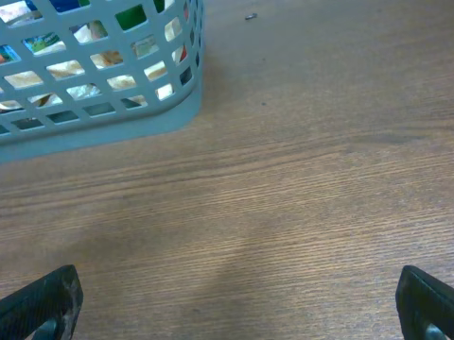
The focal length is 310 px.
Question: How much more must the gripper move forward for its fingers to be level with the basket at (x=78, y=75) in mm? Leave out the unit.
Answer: 191

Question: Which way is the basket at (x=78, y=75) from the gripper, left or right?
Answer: left

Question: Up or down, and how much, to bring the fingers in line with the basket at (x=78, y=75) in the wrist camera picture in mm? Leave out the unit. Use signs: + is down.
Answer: -37

